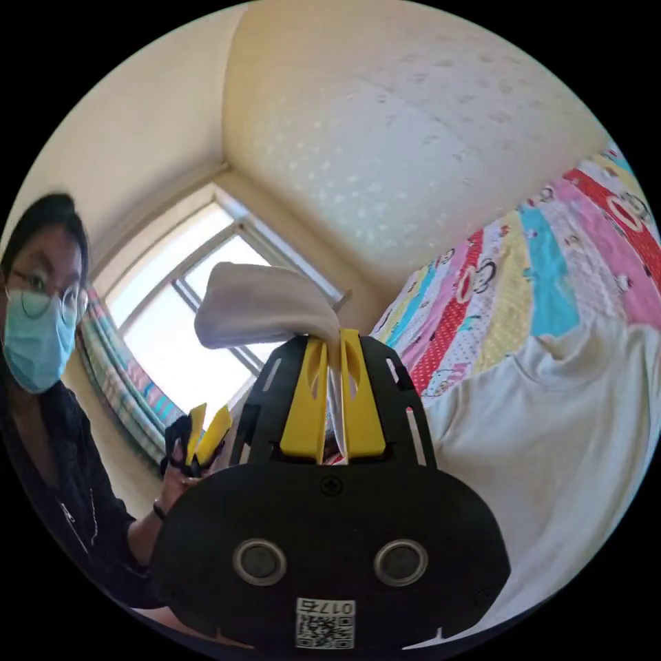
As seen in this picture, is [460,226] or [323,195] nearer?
[460,226]

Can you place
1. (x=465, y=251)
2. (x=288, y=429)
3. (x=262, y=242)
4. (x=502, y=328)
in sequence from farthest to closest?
(x=262, y=242) > (x=465, y=251) > (x=502, y=328) > (x=288, y=429)

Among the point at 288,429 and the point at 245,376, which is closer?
the point at 288,429

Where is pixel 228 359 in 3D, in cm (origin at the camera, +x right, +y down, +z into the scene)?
(-73.0, 15.3, 126.1)

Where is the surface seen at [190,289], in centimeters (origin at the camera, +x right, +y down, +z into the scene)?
(-111.0, -37.9, 126.6)

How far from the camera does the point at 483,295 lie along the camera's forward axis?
385mm

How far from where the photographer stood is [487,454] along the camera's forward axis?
15.5 cm

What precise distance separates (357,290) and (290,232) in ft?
2.360

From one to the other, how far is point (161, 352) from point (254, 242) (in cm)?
118.1

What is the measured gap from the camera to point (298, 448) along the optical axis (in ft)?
0.195

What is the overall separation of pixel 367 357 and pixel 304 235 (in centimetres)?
157.5

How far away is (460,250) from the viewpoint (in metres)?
0.697

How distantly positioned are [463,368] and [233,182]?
2.131 m

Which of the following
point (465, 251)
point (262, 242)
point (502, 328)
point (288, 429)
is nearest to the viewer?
point (288, 429)

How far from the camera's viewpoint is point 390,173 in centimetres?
72.5

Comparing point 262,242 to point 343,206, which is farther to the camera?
point 262,242

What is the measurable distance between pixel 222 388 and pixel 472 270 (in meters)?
1.508

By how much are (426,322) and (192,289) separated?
1.605 meters

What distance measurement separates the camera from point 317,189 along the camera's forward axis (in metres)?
1.075

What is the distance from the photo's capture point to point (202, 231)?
1.424 metres

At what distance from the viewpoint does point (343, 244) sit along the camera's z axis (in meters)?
1.353

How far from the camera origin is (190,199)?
1240mm

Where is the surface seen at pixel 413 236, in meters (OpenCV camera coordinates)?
(0.462, -0.562, 0.935)
